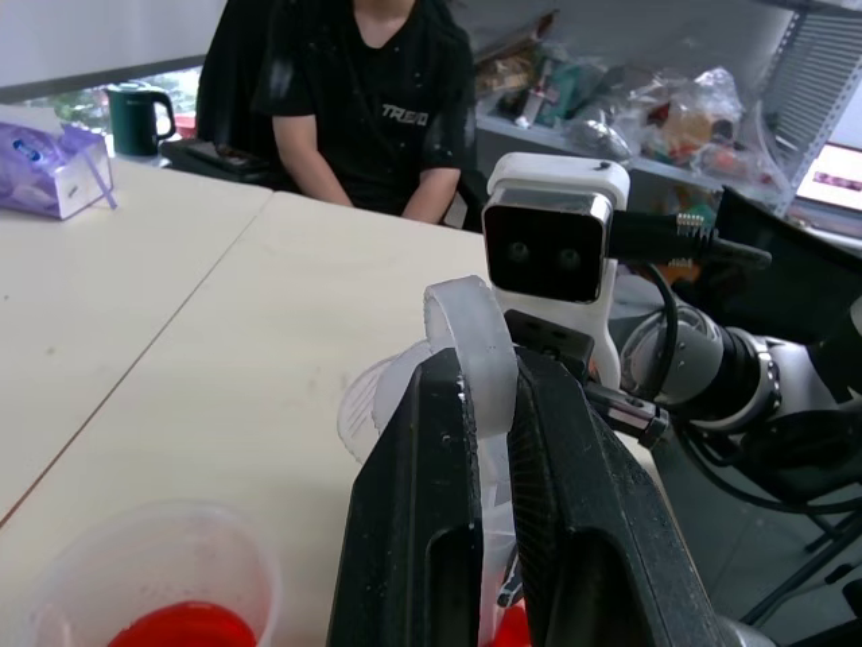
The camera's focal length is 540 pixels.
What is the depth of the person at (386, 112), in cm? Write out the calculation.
Real size ≈ 42.1 cm
Edge pixels: (255, 112), (474, 112)
Apparent size = 474 − 255 = 219 px
Distance from the camera = focal length × real size / apparent size = 540 × 42.1 / 219 = 103.8 cm
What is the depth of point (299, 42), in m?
0.959
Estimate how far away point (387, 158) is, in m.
1.057
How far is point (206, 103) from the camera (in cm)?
110.3
